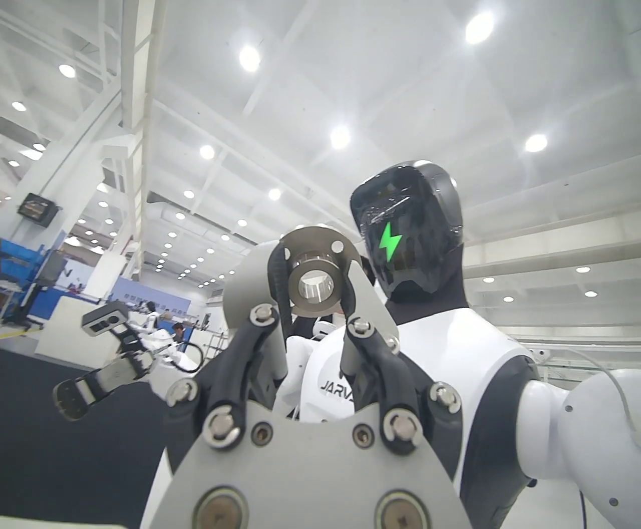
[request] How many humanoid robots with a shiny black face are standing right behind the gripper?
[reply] There is one humanoid robot with a shiny black face behind the gripper.
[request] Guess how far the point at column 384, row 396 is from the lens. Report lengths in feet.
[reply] 0.2 feet
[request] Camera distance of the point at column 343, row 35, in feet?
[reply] 10.4 feet
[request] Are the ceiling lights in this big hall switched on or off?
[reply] The ceiling lights are switched on.
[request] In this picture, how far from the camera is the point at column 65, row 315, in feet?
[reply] 3.0 feet
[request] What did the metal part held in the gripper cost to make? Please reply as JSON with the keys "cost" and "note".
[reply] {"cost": null, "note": "The photo can't show what the metal part cost to make."}
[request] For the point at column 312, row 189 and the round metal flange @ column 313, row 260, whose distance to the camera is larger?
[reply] The point at column 312, row 189
